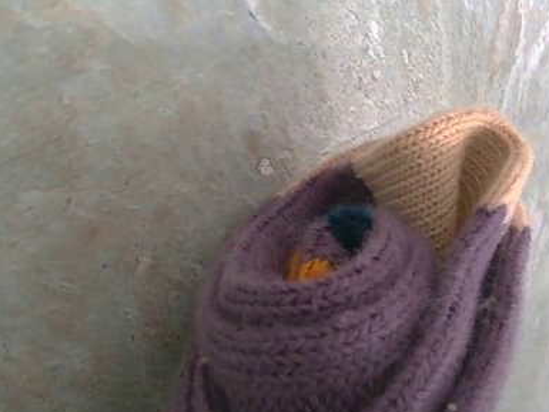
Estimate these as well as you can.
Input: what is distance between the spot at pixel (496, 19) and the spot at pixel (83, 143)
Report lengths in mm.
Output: 137
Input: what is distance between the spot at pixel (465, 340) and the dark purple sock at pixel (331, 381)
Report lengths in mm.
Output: 17
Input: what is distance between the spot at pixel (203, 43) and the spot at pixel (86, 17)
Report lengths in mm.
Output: 19
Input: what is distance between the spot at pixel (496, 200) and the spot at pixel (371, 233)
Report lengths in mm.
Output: 19
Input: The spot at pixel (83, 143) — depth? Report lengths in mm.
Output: 78
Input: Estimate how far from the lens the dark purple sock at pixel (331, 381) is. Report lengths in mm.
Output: 58
